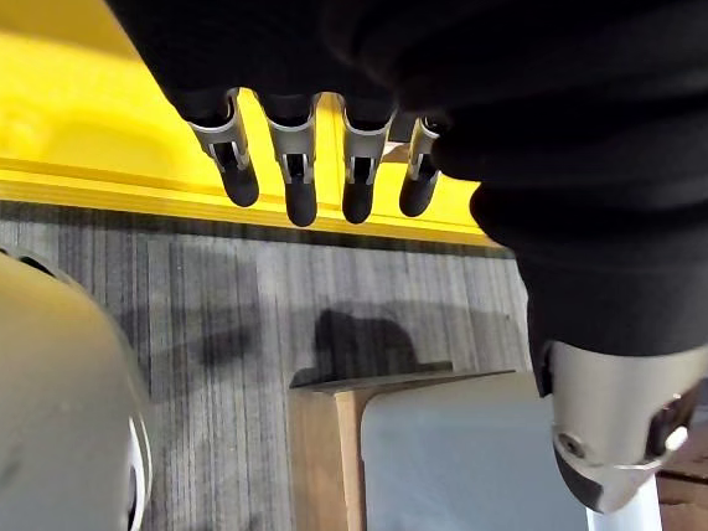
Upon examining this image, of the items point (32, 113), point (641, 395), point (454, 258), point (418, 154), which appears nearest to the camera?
point (641, 395)

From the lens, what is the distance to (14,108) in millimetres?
300

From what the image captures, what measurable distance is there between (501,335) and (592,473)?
700mm

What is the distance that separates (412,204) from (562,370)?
4.72 inches

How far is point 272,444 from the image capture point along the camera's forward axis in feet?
1.694

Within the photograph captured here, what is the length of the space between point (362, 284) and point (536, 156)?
0.579 meters

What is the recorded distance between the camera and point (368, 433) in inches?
17.36

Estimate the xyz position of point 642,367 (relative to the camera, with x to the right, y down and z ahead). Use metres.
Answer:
(0.048, 0.017, 0.059)

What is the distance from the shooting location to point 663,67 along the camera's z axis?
0.041 metres

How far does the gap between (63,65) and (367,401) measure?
439 millimetres

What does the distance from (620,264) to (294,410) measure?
54.5 centimetres

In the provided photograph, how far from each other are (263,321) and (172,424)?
16.9 centimetres

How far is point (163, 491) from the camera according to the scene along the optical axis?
1.507 feet

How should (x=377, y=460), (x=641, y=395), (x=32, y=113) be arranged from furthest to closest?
(x=377, y=460) → (x=32, y=113) → (x=641, y=395)

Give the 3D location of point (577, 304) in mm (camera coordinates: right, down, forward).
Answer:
(36, 6, 59)

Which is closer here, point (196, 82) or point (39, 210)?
point (196, 82)

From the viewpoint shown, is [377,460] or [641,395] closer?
[641,395]

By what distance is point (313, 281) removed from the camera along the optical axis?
0.596 metres

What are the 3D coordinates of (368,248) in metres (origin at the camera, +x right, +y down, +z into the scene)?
(0.025, -0.029, 0.650)

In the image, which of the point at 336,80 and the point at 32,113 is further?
the point at 32,113

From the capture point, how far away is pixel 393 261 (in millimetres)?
664

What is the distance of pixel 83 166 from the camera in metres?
0.315

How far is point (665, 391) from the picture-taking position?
2.35 inches
